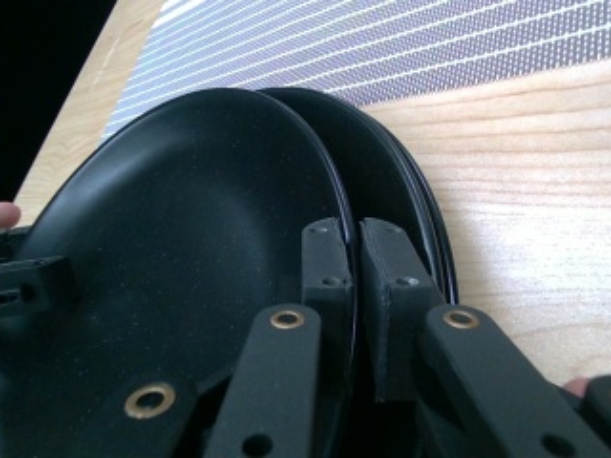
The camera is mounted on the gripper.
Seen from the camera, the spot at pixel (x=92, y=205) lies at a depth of 22.7 cm.
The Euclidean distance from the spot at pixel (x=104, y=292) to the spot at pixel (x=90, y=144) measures 25.2 cm.
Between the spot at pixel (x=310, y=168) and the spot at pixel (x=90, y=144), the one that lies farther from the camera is the spot at pixel (x=90, y=144).
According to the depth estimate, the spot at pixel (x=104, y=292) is 20.9 cm from the camera.
